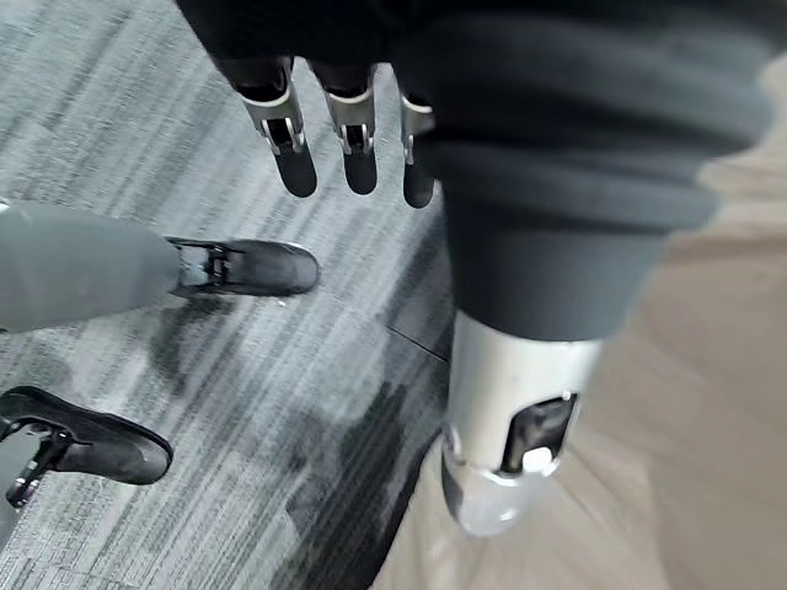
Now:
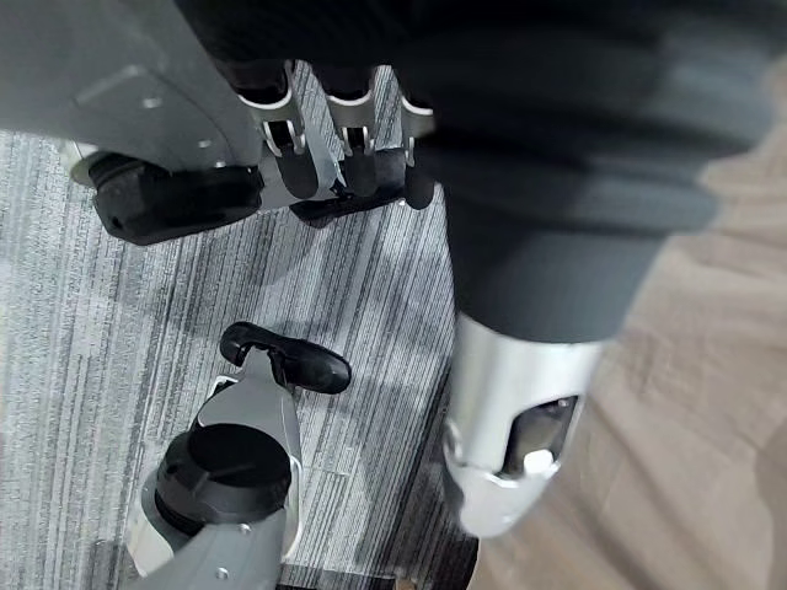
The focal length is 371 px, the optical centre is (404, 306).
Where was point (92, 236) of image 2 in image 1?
out of view
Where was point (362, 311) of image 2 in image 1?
[206, 392]
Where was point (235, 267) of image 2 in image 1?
hidden
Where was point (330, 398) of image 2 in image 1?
[135, 493]
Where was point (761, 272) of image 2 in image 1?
[590, 502]
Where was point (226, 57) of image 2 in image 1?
on the gripper
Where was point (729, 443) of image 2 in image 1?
out of view
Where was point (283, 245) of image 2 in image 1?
hidden
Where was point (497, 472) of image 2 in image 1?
on the gripper
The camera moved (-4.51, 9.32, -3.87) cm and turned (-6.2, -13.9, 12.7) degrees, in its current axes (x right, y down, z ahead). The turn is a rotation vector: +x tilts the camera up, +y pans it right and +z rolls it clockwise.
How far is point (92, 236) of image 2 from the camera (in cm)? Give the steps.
In image 1: out of view, so can't triangulate
Depth ≈ 54.1 cm
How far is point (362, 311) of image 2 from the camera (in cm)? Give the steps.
In image 1: (206, 392)
Lens distortion: small
Without the rotation = (206, 392) rotated by (6.2, 13.9, -12.7) degrees = (329, 373)
Disparity in y = 373 - 311 = 62 px
Pixels from centre = 373 - 306 = 67 px
Depth = (focal length * move down - pixels from centre * move ahead) / disparity = (371 * 9.32 - 67 * (-3.87)) / 62 = (3457.72 - (-259.29)) / 62 = 3717.01 / 62 = 60.0 cm
